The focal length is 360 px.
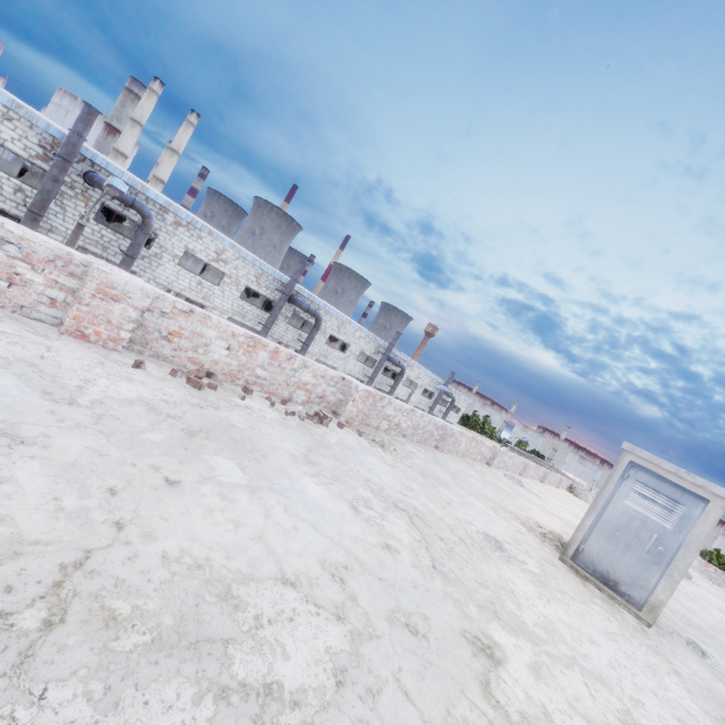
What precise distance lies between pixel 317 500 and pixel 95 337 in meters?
2.99

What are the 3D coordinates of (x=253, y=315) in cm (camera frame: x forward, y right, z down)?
(2667, -804, -346)

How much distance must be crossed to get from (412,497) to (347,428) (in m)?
2.13

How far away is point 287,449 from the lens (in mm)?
4195

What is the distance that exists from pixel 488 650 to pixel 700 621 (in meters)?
9.17

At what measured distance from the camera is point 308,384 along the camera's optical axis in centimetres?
648

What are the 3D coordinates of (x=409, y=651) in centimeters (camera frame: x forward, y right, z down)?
(219, 28, 175)

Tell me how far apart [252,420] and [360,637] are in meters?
2.85

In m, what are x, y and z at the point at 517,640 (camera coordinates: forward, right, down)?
(2.99, 1.27, 2.29)

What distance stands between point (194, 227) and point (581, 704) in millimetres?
24984

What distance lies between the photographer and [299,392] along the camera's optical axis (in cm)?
641

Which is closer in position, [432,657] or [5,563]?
[5,563]

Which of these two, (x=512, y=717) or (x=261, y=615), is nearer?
(x=261, y=615)

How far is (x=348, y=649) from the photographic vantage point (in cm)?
195

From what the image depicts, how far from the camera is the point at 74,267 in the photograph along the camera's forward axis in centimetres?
376

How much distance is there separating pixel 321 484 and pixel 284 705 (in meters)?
2.30

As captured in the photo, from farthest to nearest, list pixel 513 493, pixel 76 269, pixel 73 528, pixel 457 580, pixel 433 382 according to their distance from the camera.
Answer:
1. pixel 433 382
2. pixel 513 493
3. pixel 76 269
4. pixel 457 580
5. pixel 73 528

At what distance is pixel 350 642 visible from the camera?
2002mm

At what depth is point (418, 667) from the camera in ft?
6.91

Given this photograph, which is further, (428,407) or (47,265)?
(428,407)

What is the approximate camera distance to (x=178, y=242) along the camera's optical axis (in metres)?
21.7

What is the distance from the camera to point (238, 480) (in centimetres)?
296

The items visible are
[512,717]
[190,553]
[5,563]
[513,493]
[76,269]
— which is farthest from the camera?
[513,493]
